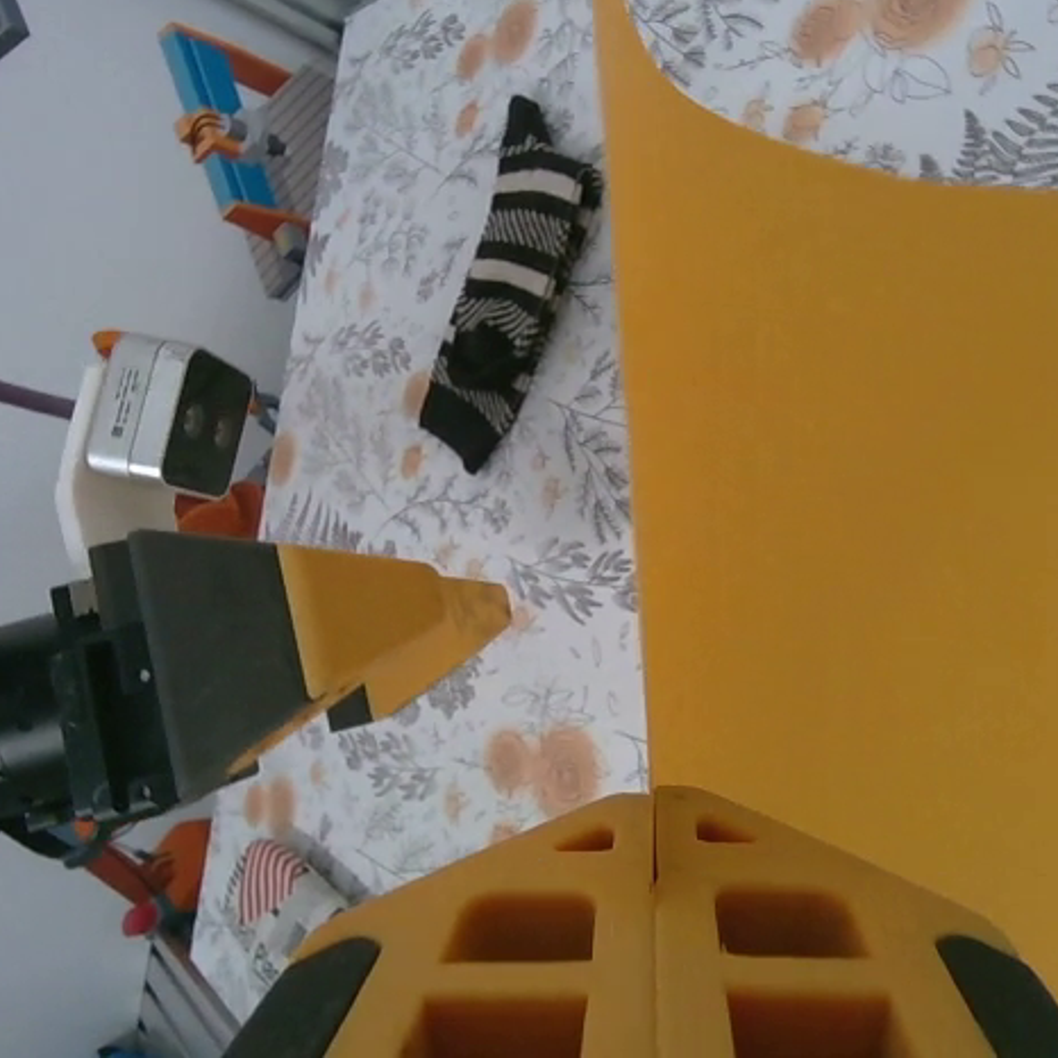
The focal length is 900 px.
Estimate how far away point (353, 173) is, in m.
0.620
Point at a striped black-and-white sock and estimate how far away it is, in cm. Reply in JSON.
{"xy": [509, 275], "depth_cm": 45.1}
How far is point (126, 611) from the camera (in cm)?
20.0
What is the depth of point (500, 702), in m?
0.436
